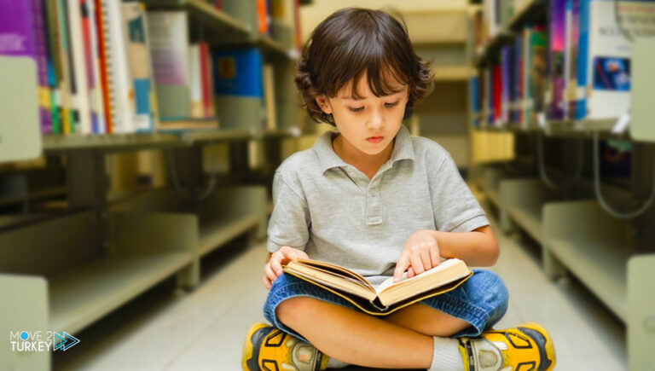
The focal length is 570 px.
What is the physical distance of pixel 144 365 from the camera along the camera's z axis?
1.11 metres

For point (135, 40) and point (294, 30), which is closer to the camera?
point (135, 40)

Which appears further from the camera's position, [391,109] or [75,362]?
[75,362]

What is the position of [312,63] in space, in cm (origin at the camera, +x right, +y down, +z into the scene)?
(-2, -18, 84)

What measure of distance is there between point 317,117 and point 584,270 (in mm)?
763

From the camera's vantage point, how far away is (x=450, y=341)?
83 centimetres

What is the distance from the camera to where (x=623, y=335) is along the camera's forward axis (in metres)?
1.18

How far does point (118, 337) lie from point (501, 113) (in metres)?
2.12

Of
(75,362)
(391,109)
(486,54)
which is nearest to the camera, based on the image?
(391,109)

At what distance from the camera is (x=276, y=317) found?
0.84m

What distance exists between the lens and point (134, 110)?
4.39 ft

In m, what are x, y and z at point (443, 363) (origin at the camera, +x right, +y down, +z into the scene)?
(0.16, 0.25, 0.81)

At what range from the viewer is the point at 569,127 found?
4.54 ft

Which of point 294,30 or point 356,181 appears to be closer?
point 356,181

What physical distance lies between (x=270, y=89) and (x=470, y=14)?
1.88m

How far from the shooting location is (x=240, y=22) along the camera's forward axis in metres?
2.21

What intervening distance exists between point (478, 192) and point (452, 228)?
2949 mm

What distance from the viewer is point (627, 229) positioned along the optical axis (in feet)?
5.49

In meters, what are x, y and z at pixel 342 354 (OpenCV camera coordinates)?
(0.02, 0.24, 0.81)

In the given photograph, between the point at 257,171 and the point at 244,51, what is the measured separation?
116 centimetres

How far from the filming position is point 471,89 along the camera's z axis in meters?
3.87

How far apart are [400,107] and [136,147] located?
3.94 feet

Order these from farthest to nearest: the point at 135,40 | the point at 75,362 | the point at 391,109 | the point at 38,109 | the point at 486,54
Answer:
the point at 486,54 → the point at 135,40 → the point at 75,362 → the point at 38,109 → the point at 391,109
